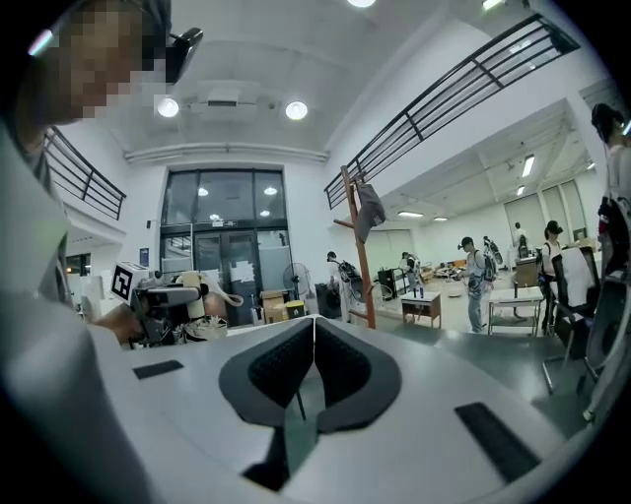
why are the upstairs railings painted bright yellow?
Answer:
they're not yellow, they're black.
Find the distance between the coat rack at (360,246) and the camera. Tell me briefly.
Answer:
Around 1.9 ft.
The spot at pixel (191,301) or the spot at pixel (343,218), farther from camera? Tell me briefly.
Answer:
I'd go with the spot at pixel (343,218).
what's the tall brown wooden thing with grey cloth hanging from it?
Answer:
it looks like a coat rack with a piece of clothing on it.
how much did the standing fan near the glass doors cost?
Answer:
i can't tell what the fan cost from a photo.
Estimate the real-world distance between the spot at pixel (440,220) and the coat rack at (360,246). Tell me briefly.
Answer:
Just about 21.2 ft.
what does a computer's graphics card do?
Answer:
it handles the work of drawing images and video for the screen.
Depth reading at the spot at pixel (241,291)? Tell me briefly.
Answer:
Approximately 10.8 ft.
